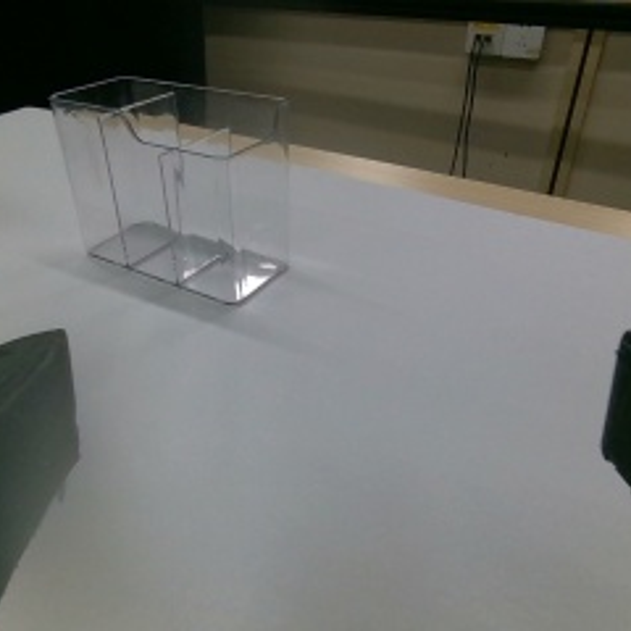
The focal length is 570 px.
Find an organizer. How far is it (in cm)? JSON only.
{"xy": [177, 148], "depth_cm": 28.1}
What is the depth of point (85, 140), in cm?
31.7
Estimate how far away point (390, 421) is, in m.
0.24
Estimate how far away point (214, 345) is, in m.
0.29
